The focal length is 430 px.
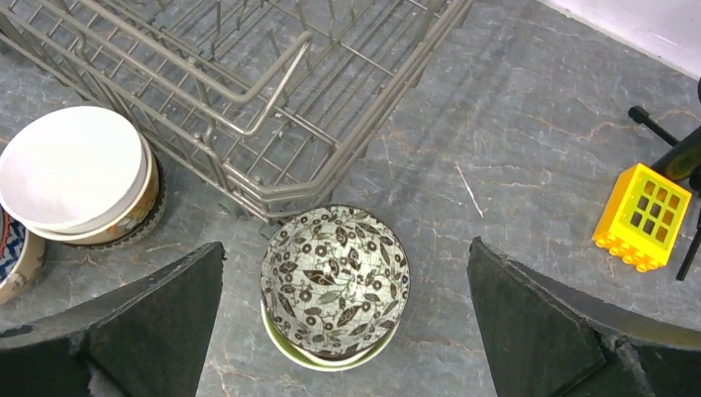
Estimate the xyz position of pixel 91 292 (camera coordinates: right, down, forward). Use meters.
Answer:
(-0.248, 0.090, 0.405)

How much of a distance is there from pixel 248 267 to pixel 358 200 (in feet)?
0.442

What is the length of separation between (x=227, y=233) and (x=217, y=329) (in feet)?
0.311

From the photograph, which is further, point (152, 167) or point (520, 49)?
point (520, 49)

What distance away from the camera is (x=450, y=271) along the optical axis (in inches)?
17.38

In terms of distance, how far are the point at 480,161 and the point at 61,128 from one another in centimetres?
41.3

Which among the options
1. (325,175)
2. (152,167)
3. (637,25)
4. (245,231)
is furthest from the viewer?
(637,25)

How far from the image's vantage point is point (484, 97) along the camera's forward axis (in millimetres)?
525

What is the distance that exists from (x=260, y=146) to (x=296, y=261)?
0.163 metres

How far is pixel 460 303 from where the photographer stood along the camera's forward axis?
1.412ft

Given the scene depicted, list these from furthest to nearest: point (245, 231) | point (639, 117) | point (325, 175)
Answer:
point (639, 117) > point (245, 231) > point (325, 175)

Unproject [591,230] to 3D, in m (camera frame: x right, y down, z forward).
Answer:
(0.267, 0.035, 0.472)

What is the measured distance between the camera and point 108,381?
0.078m

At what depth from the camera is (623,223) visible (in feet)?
1.452

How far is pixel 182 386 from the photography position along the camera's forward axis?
112 mm

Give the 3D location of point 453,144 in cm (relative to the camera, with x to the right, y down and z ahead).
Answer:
(12.0, -6.3, 49.7)

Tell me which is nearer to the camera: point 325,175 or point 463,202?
point 325,175

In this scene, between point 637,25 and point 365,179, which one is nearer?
point 365,179

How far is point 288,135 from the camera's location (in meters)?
0.484

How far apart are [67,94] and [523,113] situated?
1.747 feet

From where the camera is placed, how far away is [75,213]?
1.062 ft

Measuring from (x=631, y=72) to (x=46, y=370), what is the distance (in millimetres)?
674

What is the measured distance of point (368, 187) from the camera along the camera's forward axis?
0.468 meters
